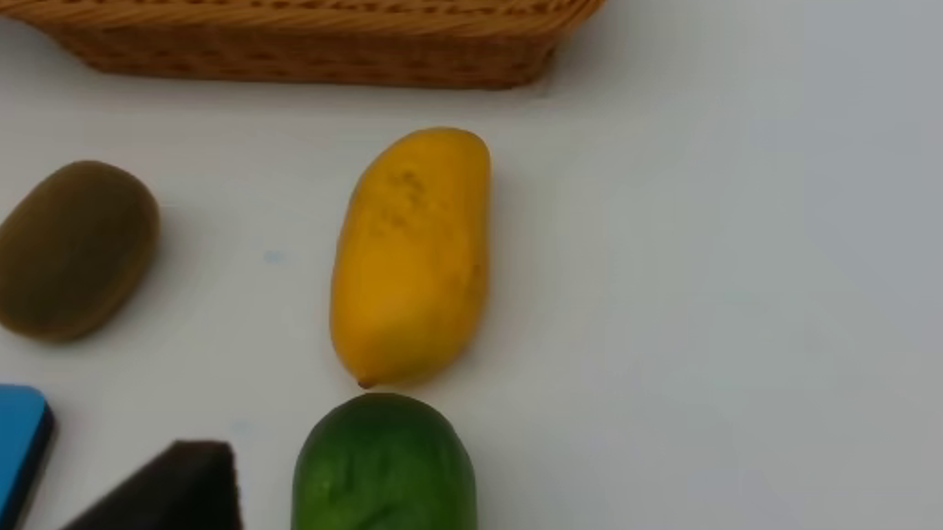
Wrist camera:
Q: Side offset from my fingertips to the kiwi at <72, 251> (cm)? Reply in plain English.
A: The lateral offset of the kiwi at <72, 251> from the gripper fingertips is 19.4 centimetres left.
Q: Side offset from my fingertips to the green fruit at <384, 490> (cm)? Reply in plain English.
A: The lateral offset of the green fruit at <384, 490> from the gripper fingertips is 5.8 centimetres left.
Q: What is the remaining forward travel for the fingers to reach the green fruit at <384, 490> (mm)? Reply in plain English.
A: The approach-axis offset between the TCP and the green fruit at <384, 490> is 173 millimetres.
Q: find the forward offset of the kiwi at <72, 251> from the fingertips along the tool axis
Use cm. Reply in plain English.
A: Along the gripper's pointing direction, the kiwi at <72, 251> lies ahead of the fingertips by 29.2 centimetres.
